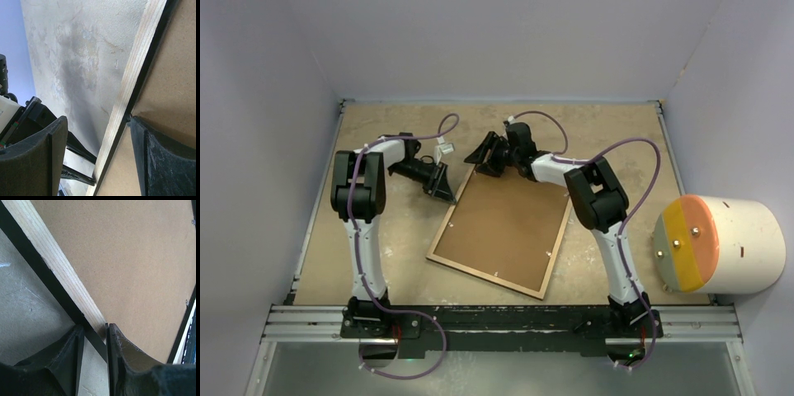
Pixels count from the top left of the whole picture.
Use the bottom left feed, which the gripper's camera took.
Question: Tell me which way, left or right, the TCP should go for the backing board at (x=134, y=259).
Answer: Right

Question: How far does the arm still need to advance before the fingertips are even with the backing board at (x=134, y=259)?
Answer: 8.1 centimetres

